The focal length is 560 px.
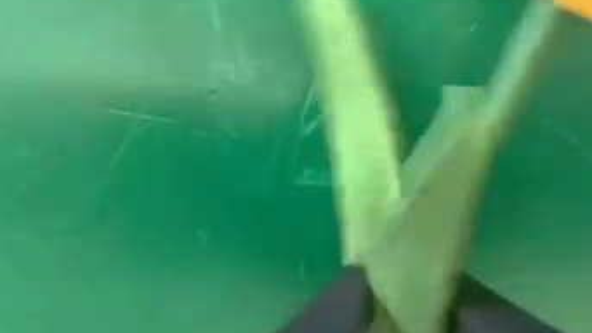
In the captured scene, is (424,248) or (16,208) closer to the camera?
(424,248)

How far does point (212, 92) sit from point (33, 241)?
0.158 ft

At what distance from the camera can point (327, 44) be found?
9.6 centimetres

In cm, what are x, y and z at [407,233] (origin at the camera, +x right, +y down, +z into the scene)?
(1.8, 1.1, 9.0)

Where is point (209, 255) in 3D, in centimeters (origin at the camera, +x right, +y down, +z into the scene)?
(-1.7, 1.8, 11.2)

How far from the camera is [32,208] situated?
4.48 inches

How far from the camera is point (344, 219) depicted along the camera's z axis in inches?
3.90

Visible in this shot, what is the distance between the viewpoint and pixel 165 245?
0.113 m

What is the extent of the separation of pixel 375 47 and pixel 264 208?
36mm

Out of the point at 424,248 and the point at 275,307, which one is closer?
the point at 424,248

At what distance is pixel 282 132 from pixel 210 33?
21 mm

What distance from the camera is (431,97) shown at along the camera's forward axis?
9.5cm

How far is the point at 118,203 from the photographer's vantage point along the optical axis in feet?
0.363

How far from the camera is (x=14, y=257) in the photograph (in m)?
0.117

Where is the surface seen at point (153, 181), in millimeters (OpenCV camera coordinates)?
(-26, 3, 108)

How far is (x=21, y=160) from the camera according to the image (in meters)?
0.112

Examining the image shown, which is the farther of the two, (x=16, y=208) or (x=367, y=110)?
(x=16, y=208)

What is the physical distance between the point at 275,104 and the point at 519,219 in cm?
4.8

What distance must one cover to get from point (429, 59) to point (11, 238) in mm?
88

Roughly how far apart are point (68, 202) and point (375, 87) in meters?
0.063

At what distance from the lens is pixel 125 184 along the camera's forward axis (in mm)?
109
